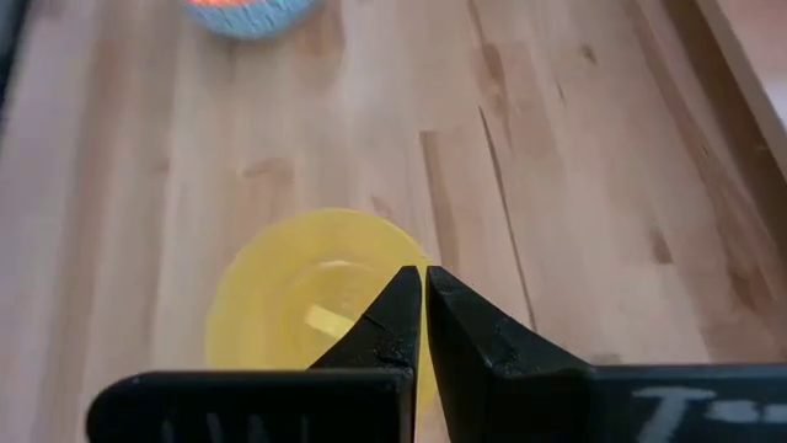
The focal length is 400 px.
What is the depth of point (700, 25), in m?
0.278
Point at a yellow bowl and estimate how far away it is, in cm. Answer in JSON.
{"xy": [308, 276], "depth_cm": 24.0}
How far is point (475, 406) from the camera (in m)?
0.068
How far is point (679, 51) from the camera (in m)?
0.273
